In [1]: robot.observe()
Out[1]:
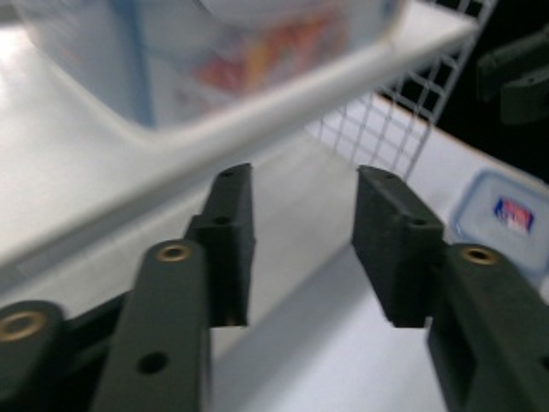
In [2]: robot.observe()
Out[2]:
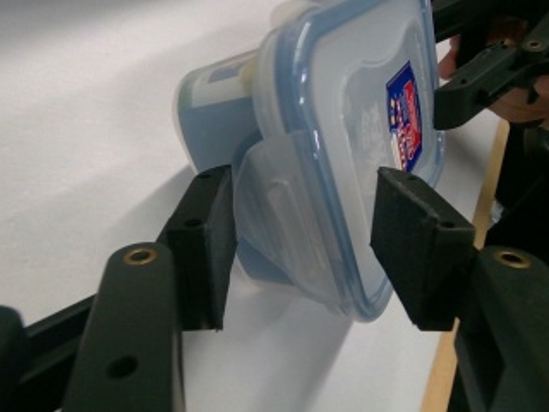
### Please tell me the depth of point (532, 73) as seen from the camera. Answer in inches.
6.4

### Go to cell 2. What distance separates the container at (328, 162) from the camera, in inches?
3.7

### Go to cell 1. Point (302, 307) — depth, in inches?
12.9

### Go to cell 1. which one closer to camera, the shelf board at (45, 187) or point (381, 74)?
shelf board at (45, 187)

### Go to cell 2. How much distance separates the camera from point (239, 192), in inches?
4.5

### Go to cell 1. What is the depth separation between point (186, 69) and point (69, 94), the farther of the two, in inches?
1.4

